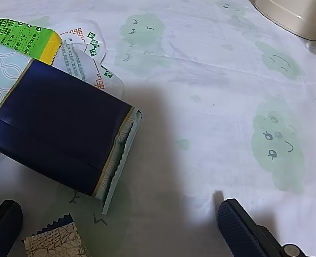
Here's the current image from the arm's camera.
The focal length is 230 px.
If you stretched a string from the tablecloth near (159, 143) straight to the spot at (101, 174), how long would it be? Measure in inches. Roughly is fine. 2 in
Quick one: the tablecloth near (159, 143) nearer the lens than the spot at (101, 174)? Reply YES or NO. NO
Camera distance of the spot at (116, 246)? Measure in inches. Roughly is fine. 4 in
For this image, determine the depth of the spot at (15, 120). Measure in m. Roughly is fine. 0.09 m
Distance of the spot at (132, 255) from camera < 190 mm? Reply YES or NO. YES
